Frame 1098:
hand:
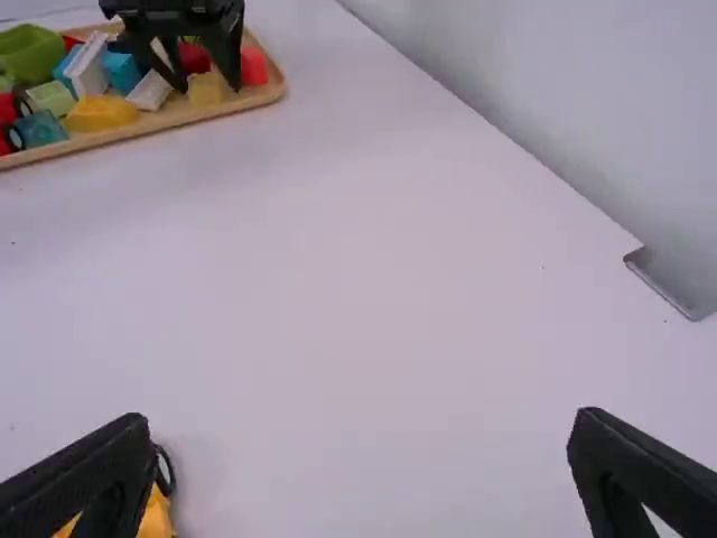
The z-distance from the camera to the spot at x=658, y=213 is 34 cm.
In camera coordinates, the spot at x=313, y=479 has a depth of 23 cm.
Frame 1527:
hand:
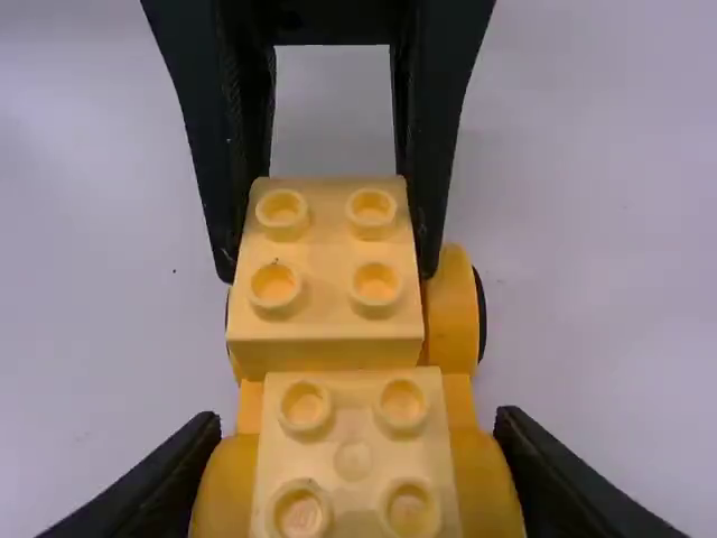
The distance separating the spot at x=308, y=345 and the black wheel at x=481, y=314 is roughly 5 cm.
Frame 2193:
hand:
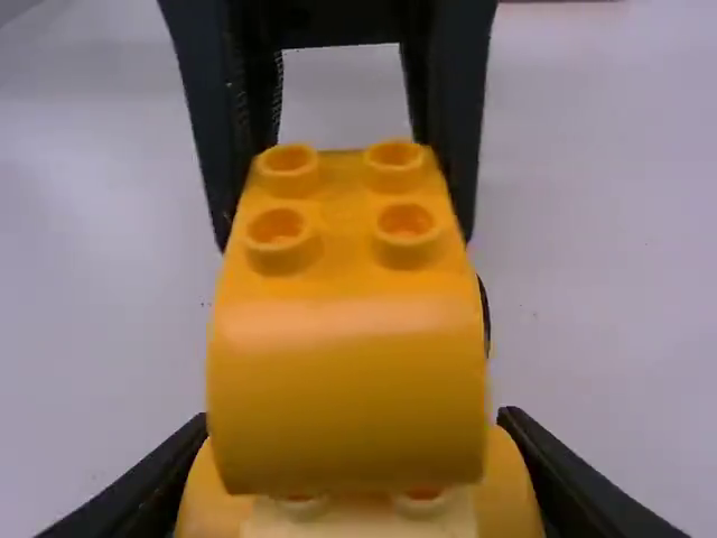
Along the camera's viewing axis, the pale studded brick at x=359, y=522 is 6 cm out.
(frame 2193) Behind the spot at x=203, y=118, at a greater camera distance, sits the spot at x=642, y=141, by 13 cm.
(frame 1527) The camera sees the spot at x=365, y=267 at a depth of 8 cm.
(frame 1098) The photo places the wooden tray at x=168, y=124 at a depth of 44 cm.
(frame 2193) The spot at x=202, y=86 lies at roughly 7 cm from the camera.
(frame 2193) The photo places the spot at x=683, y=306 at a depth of 13 cm.
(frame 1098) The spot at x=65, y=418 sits 25 cm from the camera.
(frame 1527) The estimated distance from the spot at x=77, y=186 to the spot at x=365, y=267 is 14 cm.
